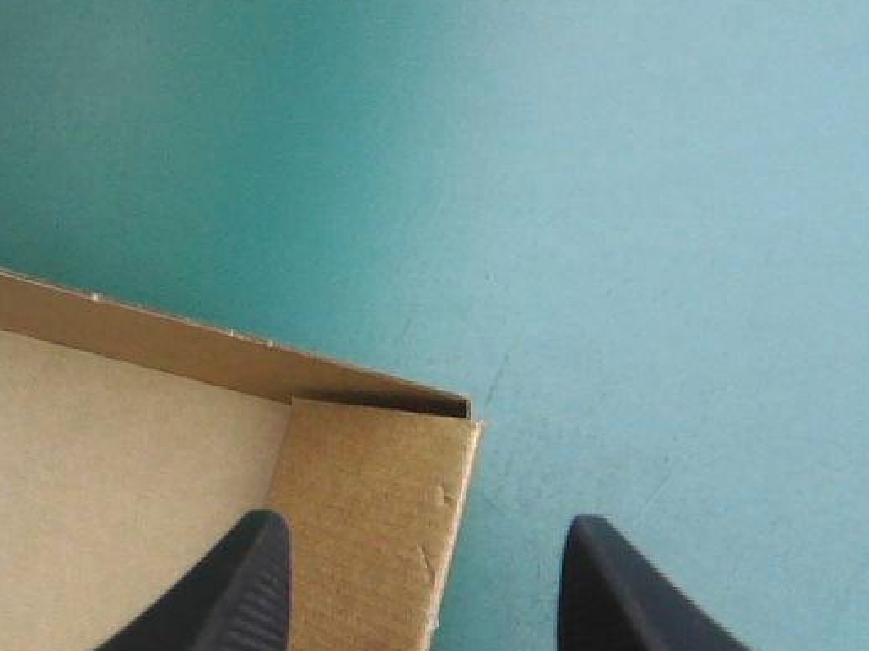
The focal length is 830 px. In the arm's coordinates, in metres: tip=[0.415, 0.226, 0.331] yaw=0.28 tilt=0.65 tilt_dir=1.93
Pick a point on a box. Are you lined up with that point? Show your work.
Box: at (73, 439)
Where the gripper would land if lowered vertically: (440, 586)
Error right in the image ≈ -0.162 m
Error up in the image ≈ 0.060 m
Image right, in the arm's axes = (cos(yaw), sin(yaw)) = (cos(0.28), sin(0.28)) = (0.961, 0.276)
Image up, in the arm's axes = (-sin(yaw), cos(yaw)) = (-0.276, 0.961)
Move = error right × image right + error up × image up = -0.162 × (0.961, 0.276) + 0.060 × (-0.276, 0.961) = (-0.172, 0.013) m
New position = tip + move = (0.415, 0.226) + (-0.172, 0.013) = (0.243, 0.239) m
Length of the move = √((-0.172)² + 0.013²) = 0.172 m
Lined up (within 0.02 m)? 0.172 ≥ 0.02, so no
